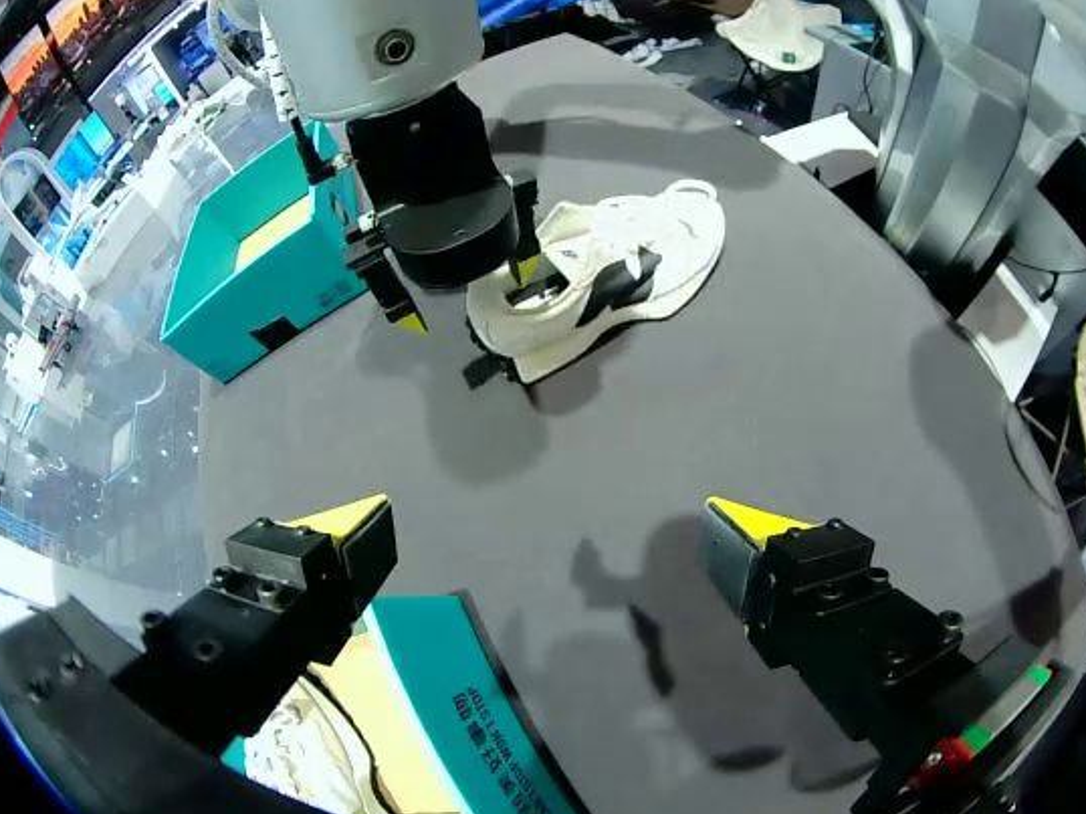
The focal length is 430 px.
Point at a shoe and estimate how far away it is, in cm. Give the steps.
Position in the image: (628, 257)
Opposite edges: (565, 203), (623, 321)
Size in pixels = √((623 − 565)² + (321 − 203)²) = 131 px
Actual size ≈ 12.6 cm
Distance from the camera = focal length × actual size ÷ size in pixels = 430 × 12.6 ÷ 131 = 41.4 cm
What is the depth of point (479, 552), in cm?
34.3
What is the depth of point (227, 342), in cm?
44.5
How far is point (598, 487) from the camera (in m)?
0.356
